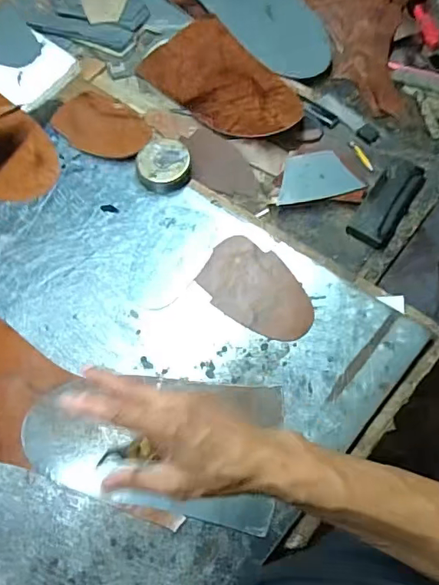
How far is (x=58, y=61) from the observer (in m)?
0.805

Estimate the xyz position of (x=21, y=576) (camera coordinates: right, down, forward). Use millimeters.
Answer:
(-209, 302, 458)

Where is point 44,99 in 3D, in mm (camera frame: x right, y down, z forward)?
(-270, -286, 771)

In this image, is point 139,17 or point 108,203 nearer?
point 108,203

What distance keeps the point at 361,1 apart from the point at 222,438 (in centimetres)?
83.3

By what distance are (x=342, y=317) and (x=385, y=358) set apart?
0.070m

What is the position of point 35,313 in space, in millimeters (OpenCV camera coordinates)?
(-240, 31, 614)

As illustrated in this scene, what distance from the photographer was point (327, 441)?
530 millimetres

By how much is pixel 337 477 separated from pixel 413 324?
1.000 ft

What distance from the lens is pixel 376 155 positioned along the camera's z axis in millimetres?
766

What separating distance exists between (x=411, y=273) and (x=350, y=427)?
33.72 inches

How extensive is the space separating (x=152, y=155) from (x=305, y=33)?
378 mm

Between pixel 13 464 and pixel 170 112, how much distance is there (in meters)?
0.580

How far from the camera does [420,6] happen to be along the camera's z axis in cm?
91.9

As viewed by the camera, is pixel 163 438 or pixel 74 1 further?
pixel 74 1

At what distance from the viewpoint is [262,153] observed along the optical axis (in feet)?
2.492

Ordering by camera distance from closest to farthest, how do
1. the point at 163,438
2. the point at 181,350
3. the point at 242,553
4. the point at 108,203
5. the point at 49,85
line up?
1. the point at 163,438
2. the point at 242,553
3. the point at 181,350
4. the point at 108,203
5. the point at 49,85

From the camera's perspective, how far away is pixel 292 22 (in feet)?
2.952

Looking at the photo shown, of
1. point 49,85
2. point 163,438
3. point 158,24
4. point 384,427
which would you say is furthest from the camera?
point 158,24

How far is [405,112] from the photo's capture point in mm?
842

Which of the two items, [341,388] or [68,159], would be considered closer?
[341,388]

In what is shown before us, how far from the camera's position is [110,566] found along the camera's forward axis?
0.467 meters

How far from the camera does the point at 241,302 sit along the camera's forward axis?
0.617 metres
